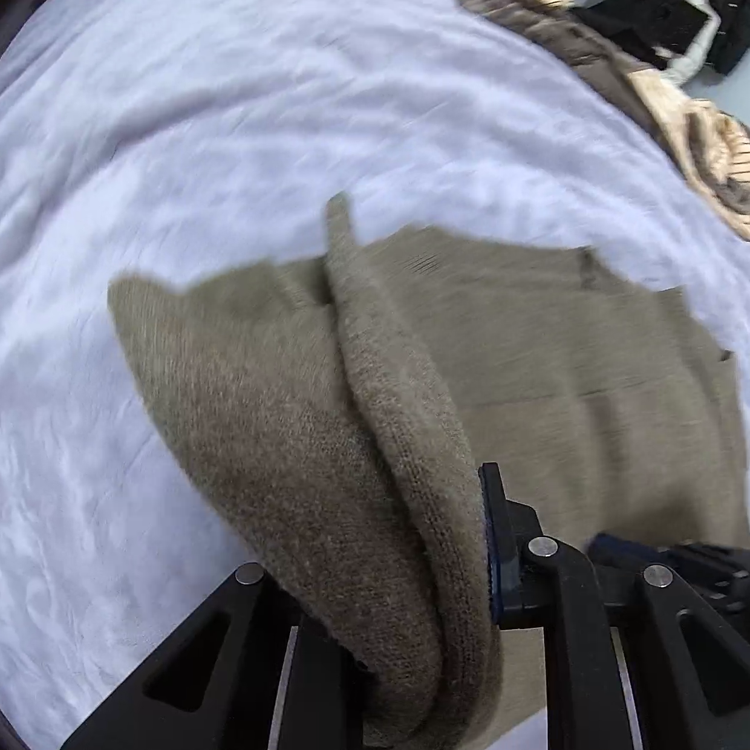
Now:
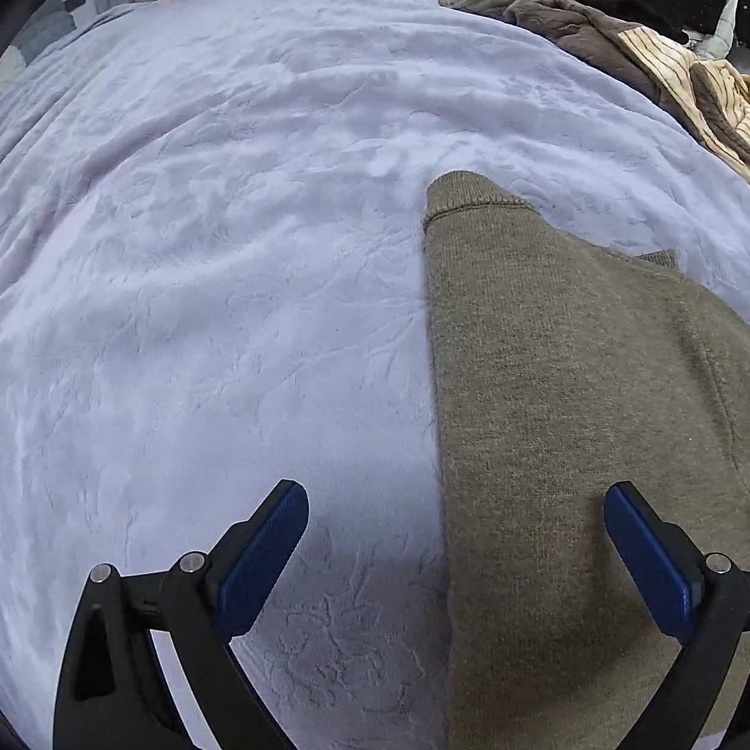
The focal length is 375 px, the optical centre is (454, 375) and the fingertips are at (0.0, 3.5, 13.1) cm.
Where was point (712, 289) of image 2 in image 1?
[700, 315]
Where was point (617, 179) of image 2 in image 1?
[642, 225]
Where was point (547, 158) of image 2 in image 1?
[594, 201]
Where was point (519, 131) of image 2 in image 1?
[571, 171]
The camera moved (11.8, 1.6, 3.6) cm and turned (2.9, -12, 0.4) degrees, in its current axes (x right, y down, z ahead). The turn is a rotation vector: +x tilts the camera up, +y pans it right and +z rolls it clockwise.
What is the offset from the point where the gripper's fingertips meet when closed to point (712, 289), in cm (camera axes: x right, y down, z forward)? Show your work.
In image 1: (700, 315)
Lens distortion: too large to triangulate
Depth by eye ≈ 22.7 cm
Right of the camera ≈ 19.4 cm
Down from the camera ≈ -6.5 cm
From the fingertips = (right, down, depth) − fingertips = (19.4, -6.5, 22.7) − (0.0, 3.5, 13.1) = (19.4, -10.0, 9.6) cm
Between the fingers? no
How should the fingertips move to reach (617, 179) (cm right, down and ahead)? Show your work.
In image 1: (642, 225)
Lens distortion: too large to triangulate
Depth by eye ≈ 23.5 cm
Right of the camera ≈ 12.2 cm
Down from the camera ≈ -14.8 cm
From the fingertips = (right, down, depth) − fingertips = (12.2, -14.8, 23.5) − (0.0, 3.5, 13.1) = (12.2, -18.3, 10.4) cm
Between the fingers? no
